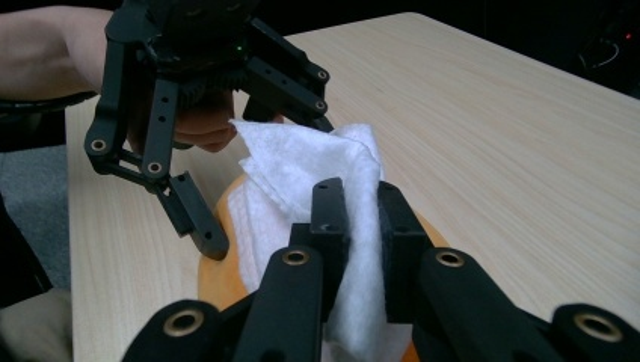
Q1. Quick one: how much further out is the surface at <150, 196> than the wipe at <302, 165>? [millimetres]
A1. 165mm

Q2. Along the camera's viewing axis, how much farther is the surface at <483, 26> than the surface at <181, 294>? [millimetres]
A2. 1187mm

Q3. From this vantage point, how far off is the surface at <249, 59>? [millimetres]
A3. 174mm

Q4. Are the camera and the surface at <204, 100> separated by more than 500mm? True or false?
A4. false

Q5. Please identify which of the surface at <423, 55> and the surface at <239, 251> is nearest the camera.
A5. the surface at <239, 251>

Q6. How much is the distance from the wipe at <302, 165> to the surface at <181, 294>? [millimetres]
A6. 154mm

